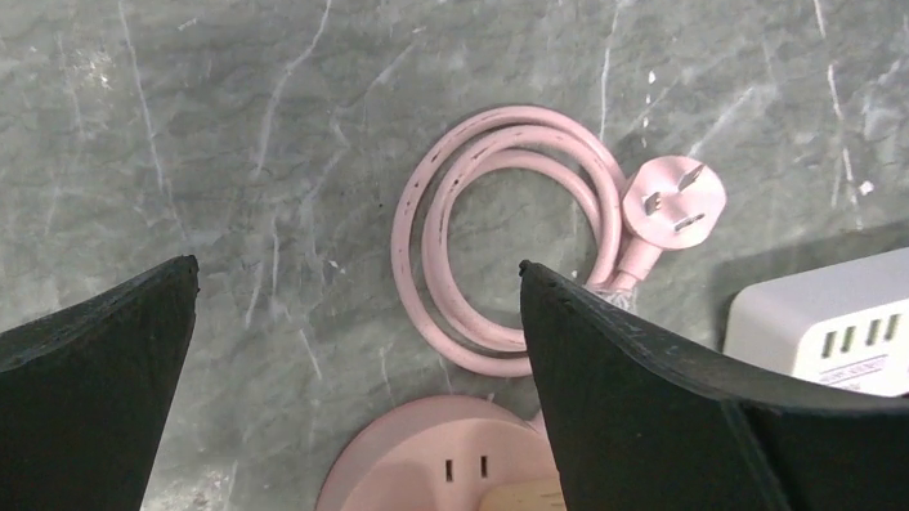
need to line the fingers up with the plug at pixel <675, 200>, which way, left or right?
Right!
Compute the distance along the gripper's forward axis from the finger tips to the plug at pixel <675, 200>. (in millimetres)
About 55 mm, forward only.
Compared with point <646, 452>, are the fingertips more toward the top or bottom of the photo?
The fingertips are closer to the top edge than point <646, 452>.
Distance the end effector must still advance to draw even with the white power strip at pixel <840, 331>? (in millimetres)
About 15 mm.
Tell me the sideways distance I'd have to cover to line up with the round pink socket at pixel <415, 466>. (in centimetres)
About 1.8 cm to the right.
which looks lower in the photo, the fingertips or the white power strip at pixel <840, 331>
In the photo, the white power strip at pixel <840, 331> appears lower than the fingertips.
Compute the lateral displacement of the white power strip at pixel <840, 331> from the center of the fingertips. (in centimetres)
Best guess: 18.0 cm to the right.
